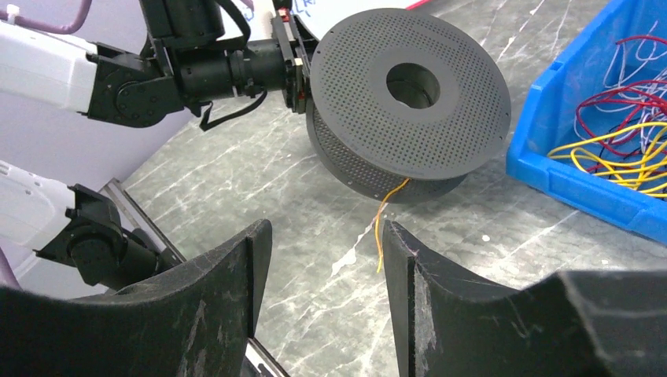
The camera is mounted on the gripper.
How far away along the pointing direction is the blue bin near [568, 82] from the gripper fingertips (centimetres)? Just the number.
19.7
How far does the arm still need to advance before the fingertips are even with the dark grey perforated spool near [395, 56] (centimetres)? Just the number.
23.0
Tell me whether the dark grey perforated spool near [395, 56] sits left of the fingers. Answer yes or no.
no
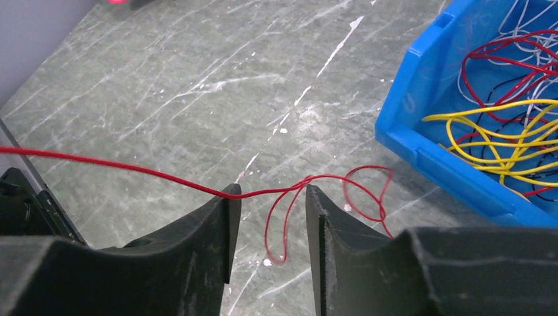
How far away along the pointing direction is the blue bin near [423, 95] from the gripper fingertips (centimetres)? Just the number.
11.2
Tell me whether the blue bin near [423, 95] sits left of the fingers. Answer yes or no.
no
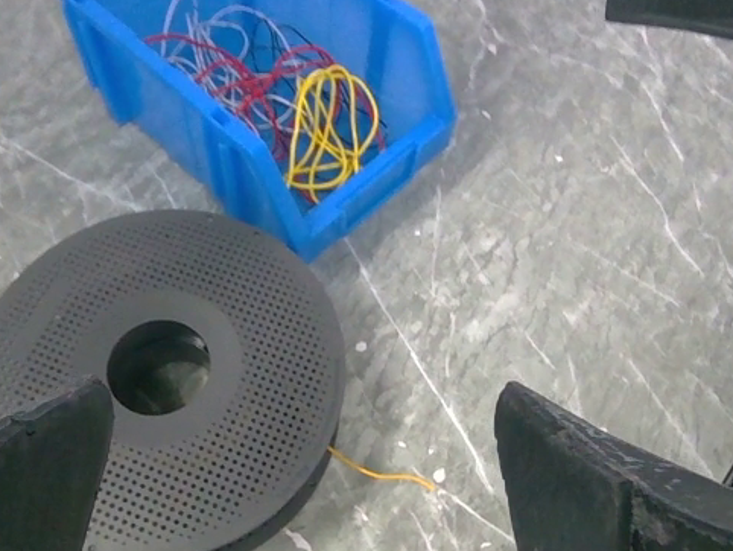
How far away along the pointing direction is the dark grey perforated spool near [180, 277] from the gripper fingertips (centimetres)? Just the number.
17.0
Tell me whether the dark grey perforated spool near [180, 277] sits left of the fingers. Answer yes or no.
yes
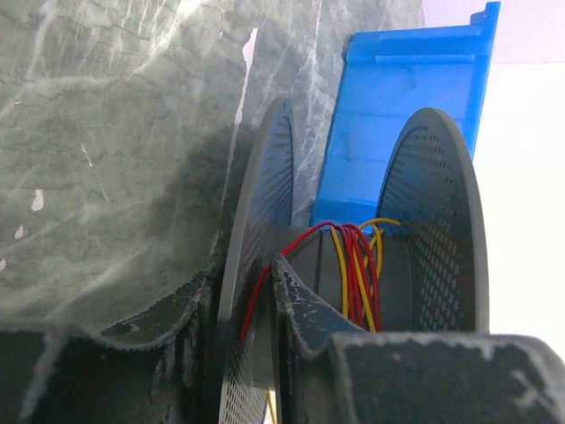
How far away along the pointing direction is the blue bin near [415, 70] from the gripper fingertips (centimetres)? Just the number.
19.8
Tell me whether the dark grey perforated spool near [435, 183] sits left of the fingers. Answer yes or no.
no
